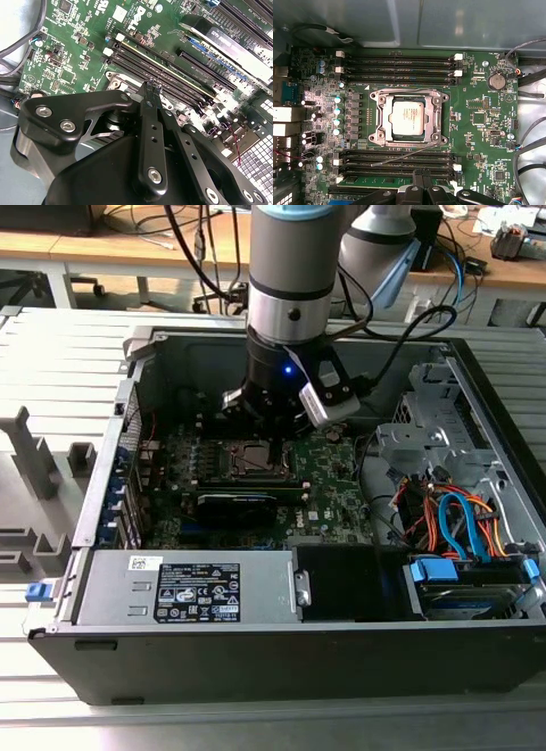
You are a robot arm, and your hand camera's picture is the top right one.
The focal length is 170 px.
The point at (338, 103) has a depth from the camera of 22.3 cm.
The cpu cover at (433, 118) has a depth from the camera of 21.5 cm.
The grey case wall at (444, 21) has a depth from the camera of 15.6 cm.
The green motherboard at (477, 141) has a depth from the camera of 22.0 cm.
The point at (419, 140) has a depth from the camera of 21.9 cm.
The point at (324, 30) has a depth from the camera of 17.7 cm.
